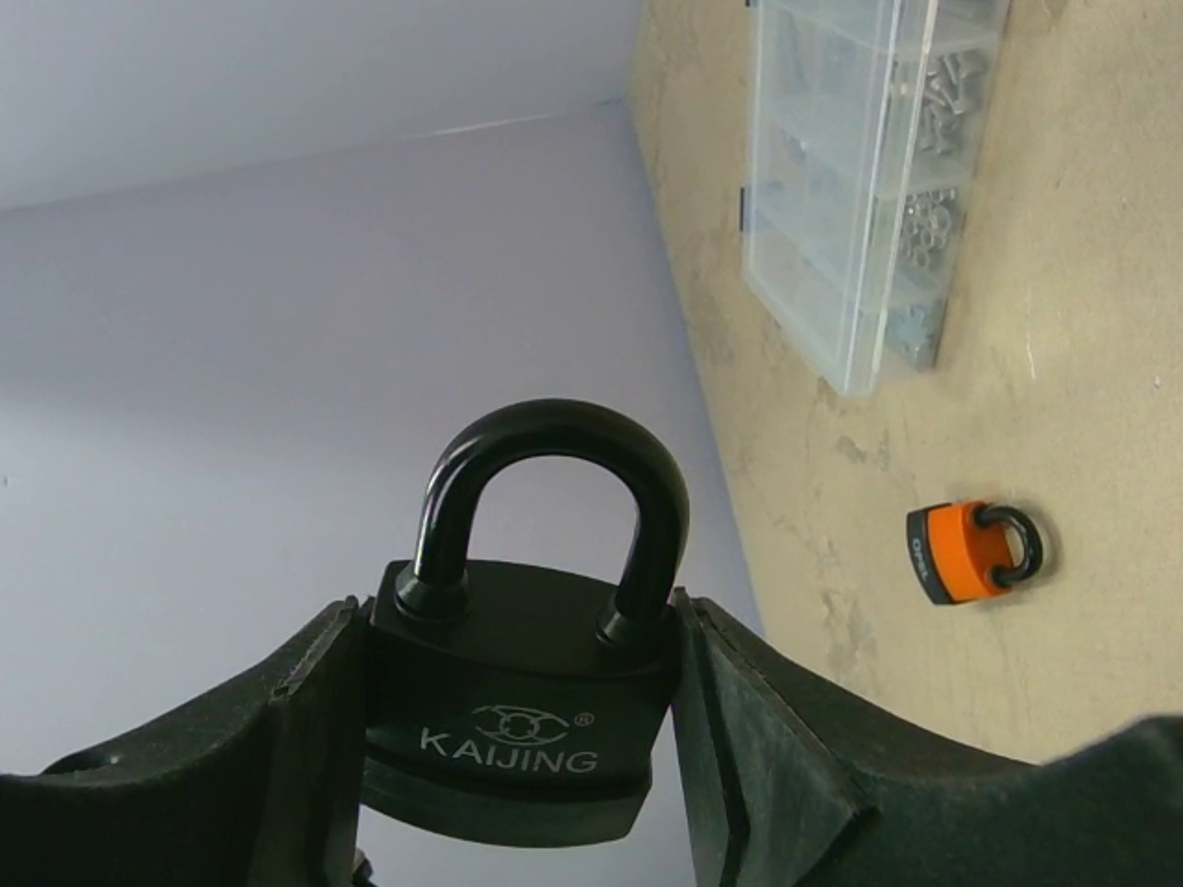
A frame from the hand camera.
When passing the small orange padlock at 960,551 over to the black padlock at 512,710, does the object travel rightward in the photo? No
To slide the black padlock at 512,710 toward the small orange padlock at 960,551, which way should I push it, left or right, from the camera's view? Right
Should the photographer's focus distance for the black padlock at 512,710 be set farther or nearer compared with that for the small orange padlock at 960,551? Nearer
